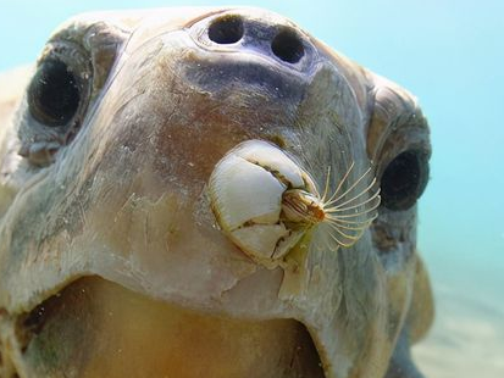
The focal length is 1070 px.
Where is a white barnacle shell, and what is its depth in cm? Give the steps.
Position in the image: (256, 200)
Endpoints: (245, 142), (269, 267)
Span in the image = sqrt((269 - 245)^2 + (267 - 142)^2) = 127 px
Actual span: about 4.2 cm
Distance from the camera = focal length * actual span / span in the image = 1070 * 4.2 / 127 = 35.4 cm
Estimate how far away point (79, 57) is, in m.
0.478
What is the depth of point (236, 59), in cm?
39.2
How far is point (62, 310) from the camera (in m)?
0.419
